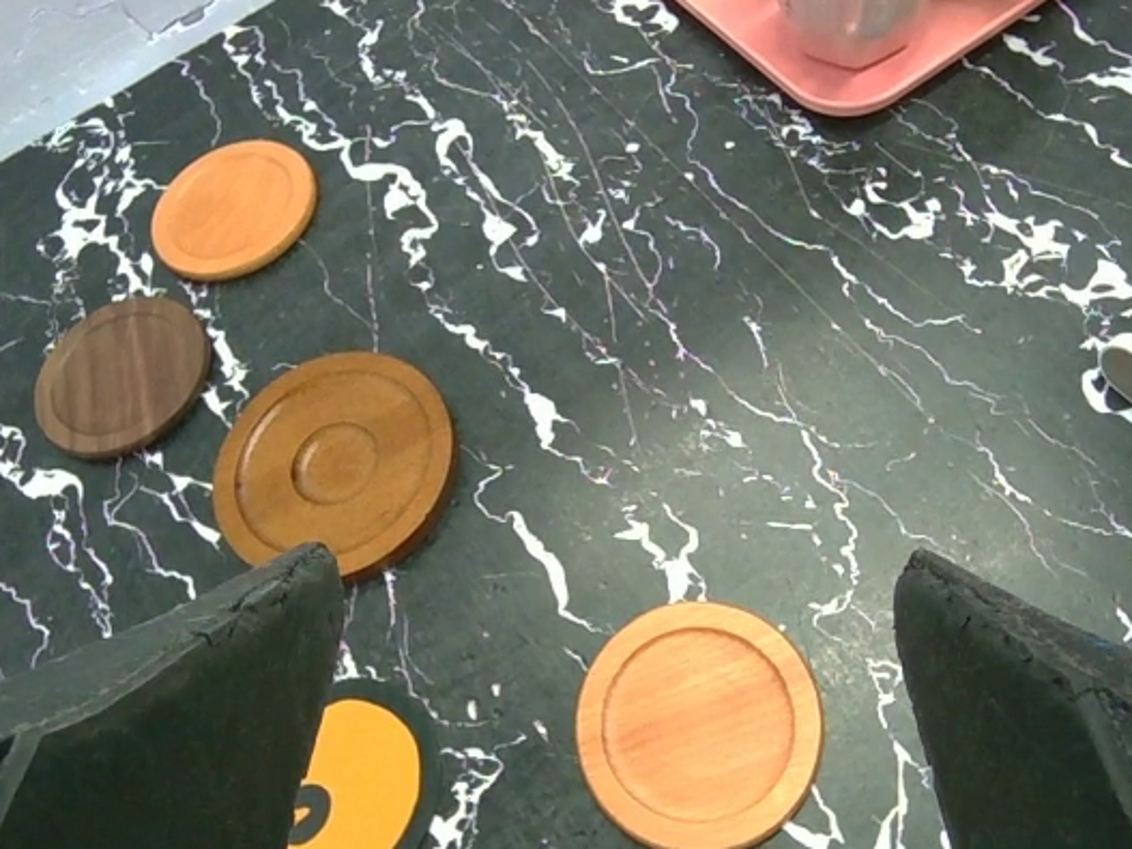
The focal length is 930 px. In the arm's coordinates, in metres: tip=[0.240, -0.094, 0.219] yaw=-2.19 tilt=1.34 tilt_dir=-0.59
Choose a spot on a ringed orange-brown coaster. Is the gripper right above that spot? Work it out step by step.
Ringed orange-brown coaster: pixel (701, 708)
Where the gripper would land: (700, 756)
Gap right in the picture ≈ 0.001 m
Gap up in the picture ≈ 0.017 m
Picture right, in the arm's axes = (cos(yaw), sin(yaw)) = (cos(-2.19), sin(-2.19)) = (-0.580, -0.814)
Picture up, in the arm's axes = (-sin(yaw), cos(yaw)) = (0.814, -0.580)
Move = gap right × picture right + gap up × picture up = 0.001 × (-0.580, -0.814) + 0.017 × (0.814, -0.580) = (0.013, -0.011) m
New position = tip + move = (0.240, -0.094) + (0.013, -0.011) = (0.253, -0.105) m
Length of the move = √(0.013² + (-0.011)²) = 0.017 m
Lined up (within 0.02 m)? 0.017 < 0.02, so yes
